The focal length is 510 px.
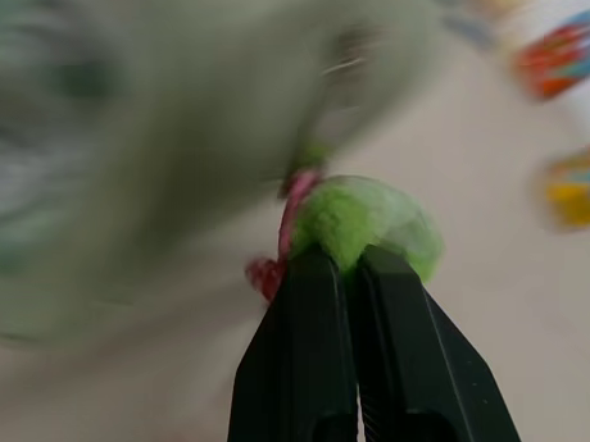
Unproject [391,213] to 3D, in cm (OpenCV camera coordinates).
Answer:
(1.8, -0.2, 9.6)

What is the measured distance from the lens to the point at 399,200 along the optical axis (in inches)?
3.95

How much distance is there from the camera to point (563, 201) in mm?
410

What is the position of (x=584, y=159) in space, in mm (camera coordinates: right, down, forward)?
(227, -49, 397)

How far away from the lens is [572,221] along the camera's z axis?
423 mm

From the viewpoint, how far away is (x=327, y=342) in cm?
6.7

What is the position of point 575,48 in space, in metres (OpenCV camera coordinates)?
(0.264, -0.163, 0.473)

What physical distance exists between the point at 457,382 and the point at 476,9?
52.7 centimetres

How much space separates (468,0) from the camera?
0.502 metres

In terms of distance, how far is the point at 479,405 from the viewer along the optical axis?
6.3 centimetres

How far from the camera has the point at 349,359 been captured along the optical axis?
0.215 feet

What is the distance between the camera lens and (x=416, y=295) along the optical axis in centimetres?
7.5

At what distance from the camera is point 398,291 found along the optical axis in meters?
0.076
